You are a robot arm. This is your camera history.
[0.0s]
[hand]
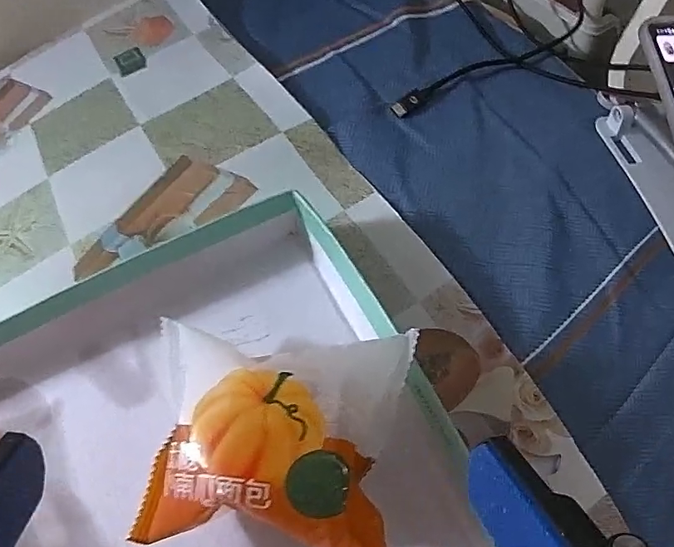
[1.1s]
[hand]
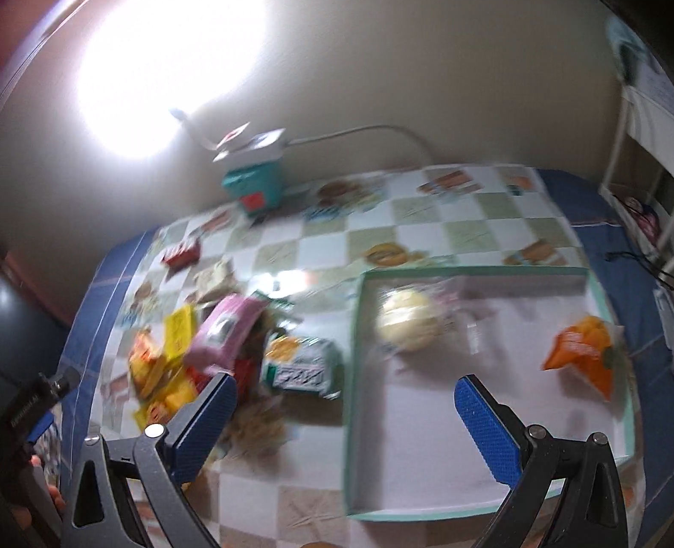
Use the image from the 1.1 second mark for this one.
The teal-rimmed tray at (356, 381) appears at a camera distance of 20.8 cm.
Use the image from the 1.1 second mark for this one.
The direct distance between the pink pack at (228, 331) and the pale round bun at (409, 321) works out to 15.9 cm.
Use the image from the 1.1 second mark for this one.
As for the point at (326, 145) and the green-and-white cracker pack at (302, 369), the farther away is the point at (326, 145).
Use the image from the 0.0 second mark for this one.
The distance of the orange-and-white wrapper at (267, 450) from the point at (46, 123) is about 27.2 cm.
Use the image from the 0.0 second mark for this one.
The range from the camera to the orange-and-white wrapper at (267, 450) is 14.5 cm.
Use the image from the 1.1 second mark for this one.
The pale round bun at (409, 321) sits 20.9 cm from the camera.
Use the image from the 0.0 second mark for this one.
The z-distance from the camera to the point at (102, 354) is 21.3 cm.
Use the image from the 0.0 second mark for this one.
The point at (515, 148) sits 27.5 cm from the camera.
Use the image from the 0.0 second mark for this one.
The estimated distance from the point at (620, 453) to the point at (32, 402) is 26.9 cm.
